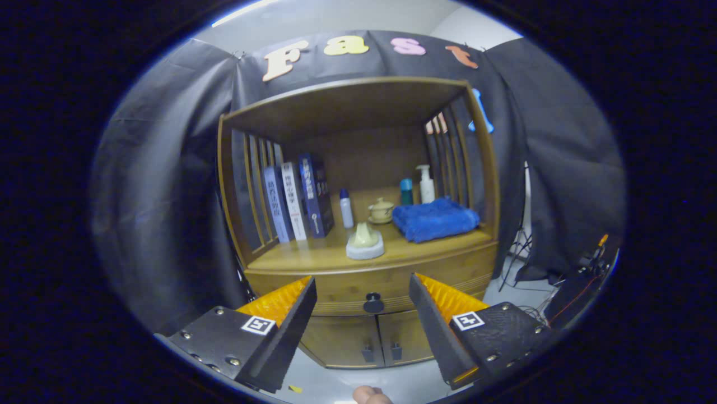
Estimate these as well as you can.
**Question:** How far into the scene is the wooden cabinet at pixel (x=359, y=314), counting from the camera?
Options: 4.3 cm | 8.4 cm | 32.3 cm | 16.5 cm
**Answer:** 32.3 cm

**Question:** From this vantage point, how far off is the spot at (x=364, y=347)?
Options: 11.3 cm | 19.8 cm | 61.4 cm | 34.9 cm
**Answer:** 34.9 cm

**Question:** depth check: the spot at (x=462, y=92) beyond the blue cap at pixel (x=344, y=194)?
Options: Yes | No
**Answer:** No

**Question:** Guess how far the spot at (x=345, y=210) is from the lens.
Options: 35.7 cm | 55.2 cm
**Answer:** 55.2 cm

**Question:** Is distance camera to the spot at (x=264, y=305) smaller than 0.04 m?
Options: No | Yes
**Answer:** No

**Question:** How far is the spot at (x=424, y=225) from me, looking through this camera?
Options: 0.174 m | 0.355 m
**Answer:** 0.355 m

